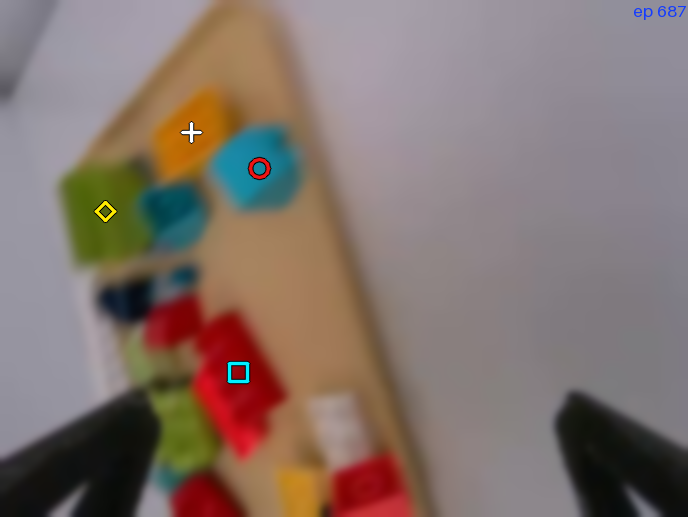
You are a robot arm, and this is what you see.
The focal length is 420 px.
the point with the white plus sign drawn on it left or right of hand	left
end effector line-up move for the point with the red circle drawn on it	left: 4.4 cm and up: 2.6 cm
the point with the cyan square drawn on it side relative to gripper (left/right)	left
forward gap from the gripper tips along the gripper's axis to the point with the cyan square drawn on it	12.2 cm
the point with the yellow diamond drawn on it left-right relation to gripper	left
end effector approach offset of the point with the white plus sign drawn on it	16.3 cm
